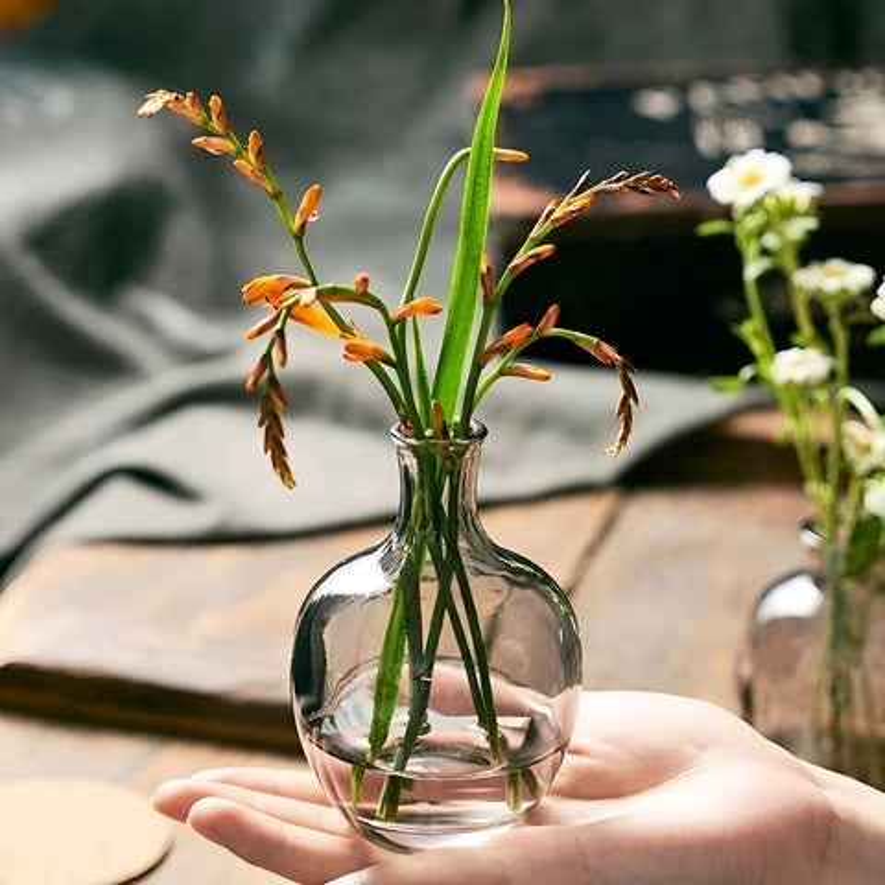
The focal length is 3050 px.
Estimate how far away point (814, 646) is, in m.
1.012
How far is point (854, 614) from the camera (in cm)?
99.7
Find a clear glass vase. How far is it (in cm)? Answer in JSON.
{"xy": [436, 666], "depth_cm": 80.6}
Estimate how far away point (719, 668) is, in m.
1.095
